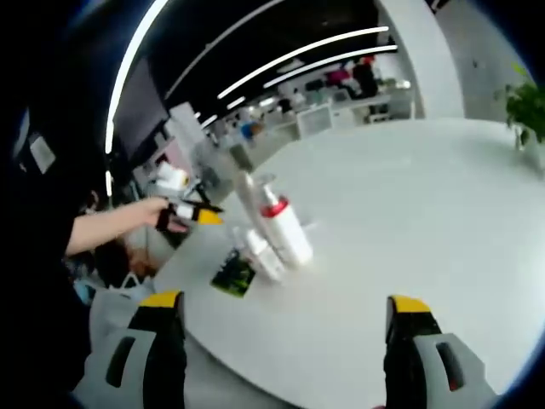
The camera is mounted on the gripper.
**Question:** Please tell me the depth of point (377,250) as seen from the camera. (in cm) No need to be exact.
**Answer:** Around 26 centimetres.

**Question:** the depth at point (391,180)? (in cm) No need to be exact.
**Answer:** It's roughly 39 centimetres from the lens.

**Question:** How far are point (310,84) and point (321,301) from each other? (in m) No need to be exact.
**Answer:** That's roughly 5.17 metres.

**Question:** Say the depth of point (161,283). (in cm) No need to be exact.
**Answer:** Around 45 centimetres.

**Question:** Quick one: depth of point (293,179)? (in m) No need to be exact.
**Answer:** That's 0.64 metres.

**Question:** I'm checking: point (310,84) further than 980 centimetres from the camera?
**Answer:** No

